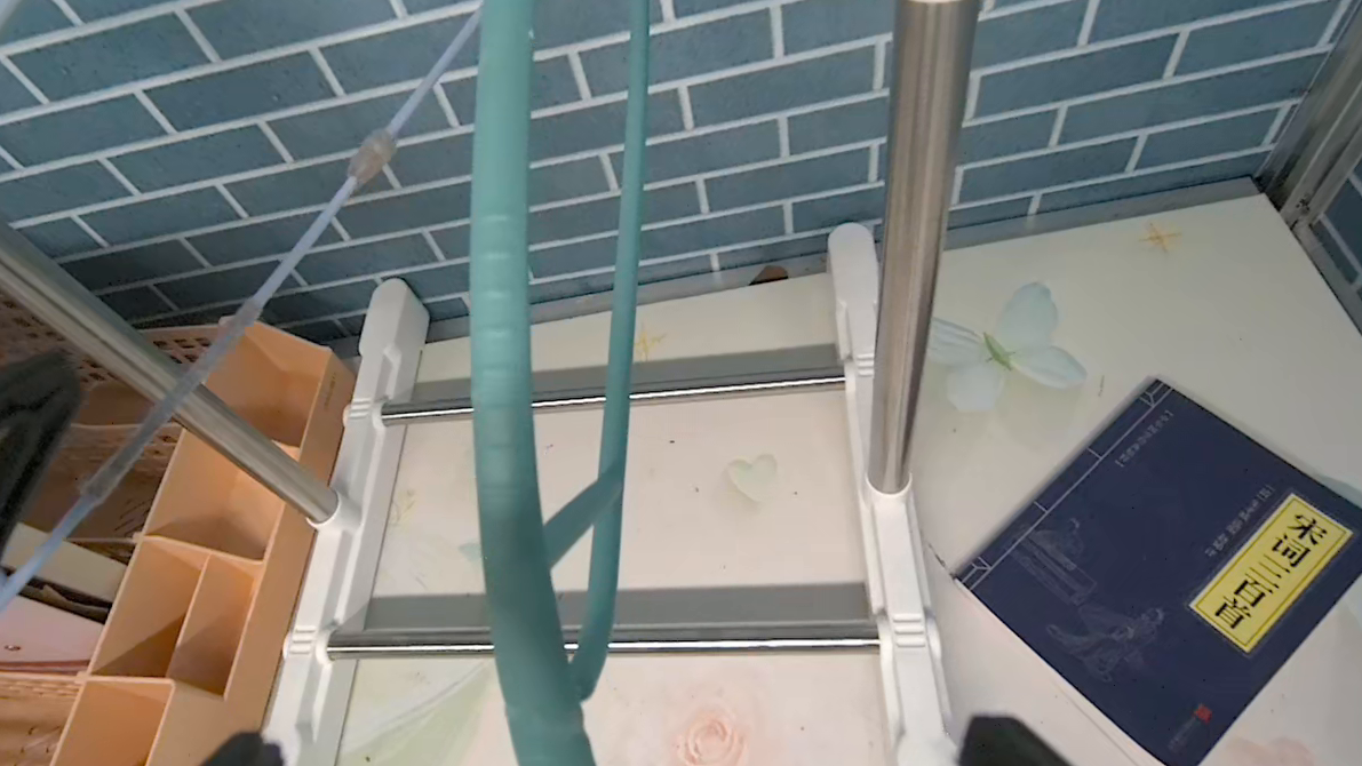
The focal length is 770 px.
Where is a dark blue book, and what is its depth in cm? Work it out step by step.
Location: (1183, 555)
Edge pixels: (1067, 679), (1265, 448)
Size in the image = √((1265 - 1067)² + (679 - 448)²) = 304 px
Physical size ≈ 18.3 cm
Distance from the camera = focal length × physical size / size in the image = 770 × 18.3 / 304 = 46.4 cm
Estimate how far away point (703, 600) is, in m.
0.496
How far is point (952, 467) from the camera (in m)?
0.505
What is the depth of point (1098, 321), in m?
0.536
